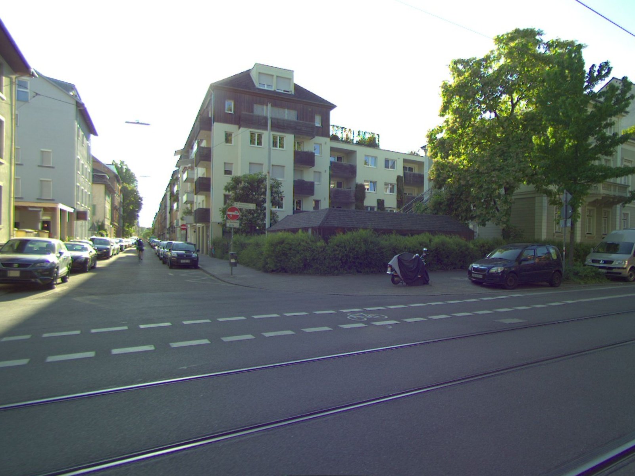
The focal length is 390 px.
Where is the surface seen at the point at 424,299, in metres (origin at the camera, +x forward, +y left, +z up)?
(10.16, -2.80, -1.55)

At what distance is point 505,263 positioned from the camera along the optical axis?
1378 cm

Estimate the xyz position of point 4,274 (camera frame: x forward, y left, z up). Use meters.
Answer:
(11.66, 9.15, -1.02)

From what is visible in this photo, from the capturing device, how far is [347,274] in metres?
15.7

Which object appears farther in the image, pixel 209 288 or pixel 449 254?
pixel 449 254

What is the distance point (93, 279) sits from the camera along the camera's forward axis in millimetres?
13895

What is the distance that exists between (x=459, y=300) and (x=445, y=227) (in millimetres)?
12120

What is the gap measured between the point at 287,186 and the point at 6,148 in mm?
22045

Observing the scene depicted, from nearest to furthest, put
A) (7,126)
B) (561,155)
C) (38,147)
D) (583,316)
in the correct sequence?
(583,316) → (561,155) → (7,126) → (38,147)

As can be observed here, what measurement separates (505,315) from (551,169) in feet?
41.3

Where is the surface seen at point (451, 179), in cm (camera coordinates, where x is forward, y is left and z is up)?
(2178, -754, 313)

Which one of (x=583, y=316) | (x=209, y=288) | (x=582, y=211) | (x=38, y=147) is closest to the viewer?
(x=583, y=316)

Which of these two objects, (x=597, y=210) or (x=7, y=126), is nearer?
(x=7, y=126)

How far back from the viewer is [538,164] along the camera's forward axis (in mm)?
17400

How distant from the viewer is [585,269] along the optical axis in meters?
16.8

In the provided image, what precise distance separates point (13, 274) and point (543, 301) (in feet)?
49.5

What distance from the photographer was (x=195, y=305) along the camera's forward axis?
846cm

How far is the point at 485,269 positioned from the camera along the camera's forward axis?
545 inches

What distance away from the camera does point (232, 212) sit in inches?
708

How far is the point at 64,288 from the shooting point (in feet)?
36.6

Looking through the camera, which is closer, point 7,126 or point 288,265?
point 288,265

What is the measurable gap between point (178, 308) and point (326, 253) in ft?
30.3

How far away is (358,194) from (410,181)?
10.6 m
